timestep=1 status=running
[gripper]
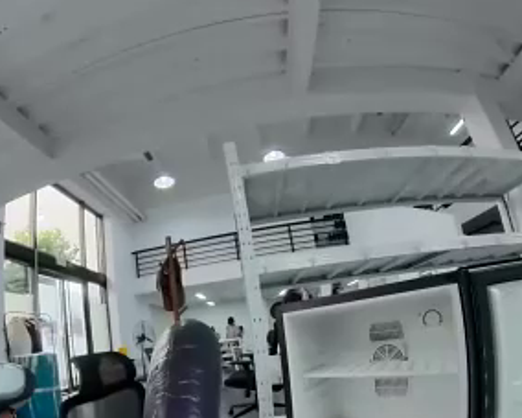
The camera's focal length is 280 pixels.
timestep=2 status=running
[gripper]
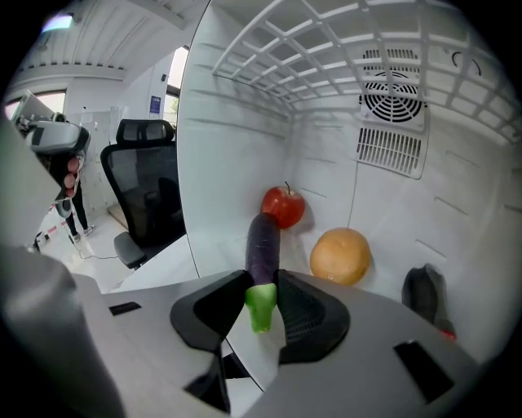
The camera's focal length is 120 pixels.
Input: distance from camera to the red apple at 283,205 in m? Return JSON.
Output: {"answer_m": 0.20}
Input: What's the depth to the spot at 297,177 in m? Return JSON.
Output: {"answer_m": 0.24}
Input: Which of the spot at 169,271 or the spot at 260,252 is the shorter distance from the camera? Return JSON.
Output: {"answer": "spot at 260,252"}
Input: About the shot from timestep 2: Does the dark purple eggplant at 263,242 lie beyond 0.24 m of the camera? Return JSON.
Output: {"answer": false}
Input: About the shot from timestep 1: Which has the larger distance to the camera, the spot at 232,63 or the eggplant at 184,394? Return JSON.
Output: {"answer": "spot at 232,63"}
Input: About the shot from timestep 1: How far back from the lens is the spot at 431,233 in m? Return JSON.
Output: {"answer_m": 4.60}
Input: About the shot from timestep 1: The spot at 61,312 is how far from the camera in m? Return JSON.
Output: {"answer_m": 3.94}
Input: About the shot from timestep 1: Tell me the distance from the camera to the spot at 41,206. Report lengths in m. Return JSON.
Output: {"answer_m": 4.19}
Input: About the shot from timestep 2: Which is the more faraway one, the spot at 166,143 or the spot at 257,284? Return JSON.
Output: {"answer": "spot at 166,143"}
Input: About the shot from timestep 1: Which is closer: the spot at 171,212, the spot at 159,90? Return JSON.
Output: {"answer": "spot at 159,90"}
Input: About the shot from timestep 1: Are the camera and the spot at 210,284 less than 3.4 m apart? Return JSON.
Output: {"answer": false}
